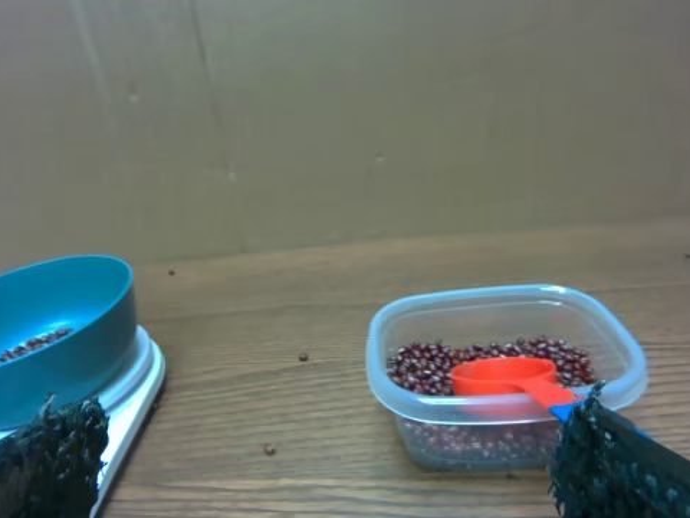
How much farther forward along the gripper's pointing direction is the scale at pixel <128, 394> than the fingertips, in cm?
Around 21.3 centimetres

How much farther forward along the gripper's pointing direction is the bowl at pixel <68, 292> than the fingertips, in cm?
Around 30.3 centimetres

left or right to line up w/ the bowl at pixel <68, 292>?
Left

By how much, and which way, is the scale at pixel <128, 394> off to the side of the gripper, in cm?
Left by 16.4 centimetres

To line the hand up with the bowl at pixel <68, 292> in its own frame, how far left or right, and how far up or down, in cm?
Left by 25.1 centimetres; down by 13.7 centimetres

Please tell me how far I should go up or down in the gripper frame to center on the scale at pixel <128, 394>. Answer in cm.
Down by 17.8 centimetres

